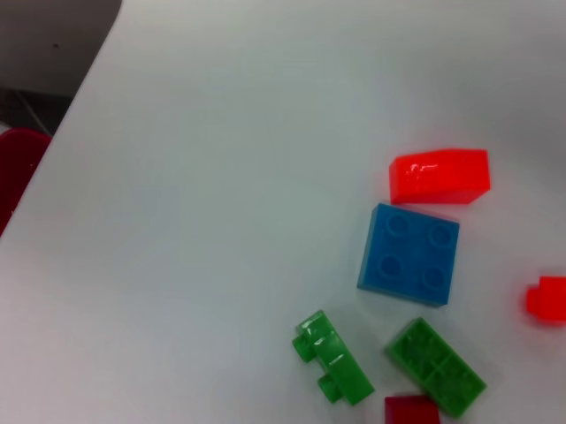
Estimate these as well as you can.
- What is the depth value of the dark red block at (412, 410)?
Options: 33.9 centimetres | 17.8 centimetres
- 17.8 centimetres
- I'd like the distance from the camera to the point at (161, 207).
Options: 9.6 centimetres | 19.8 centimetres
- 19.8 centimetres
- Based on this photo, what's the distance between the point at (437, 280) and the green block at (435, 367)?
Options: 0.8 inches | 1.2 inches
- 1.2 inches
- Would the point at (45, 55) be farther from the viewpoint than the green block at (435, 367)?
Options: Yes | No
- Yes
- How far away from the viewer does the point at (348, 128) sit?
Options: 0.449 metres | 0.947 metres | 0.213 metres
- 0.213 metres
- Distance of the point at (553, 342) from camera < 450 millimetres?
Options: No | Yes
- Yes
